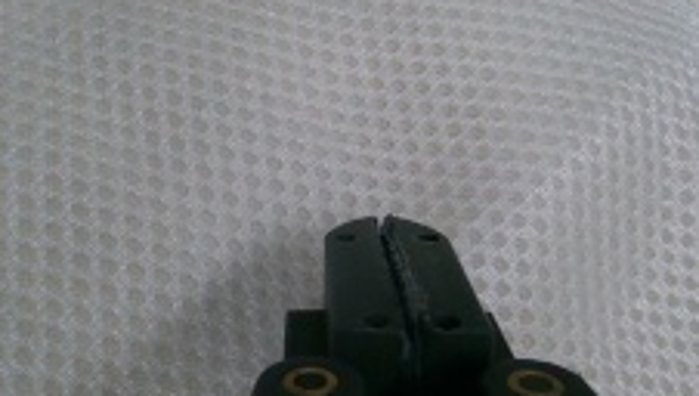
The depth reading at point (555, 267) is 13 cm.
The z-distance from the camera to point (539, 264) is 13 cm.
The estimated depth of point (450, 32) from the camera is 14 cm.
